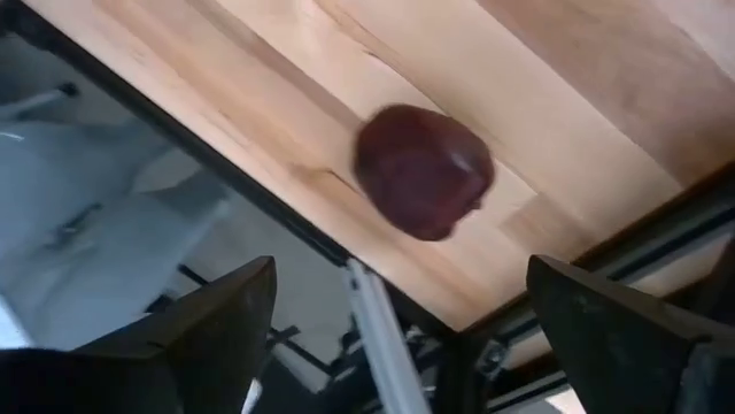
Right now, the beet is eleven centimetres from the gripper tips.
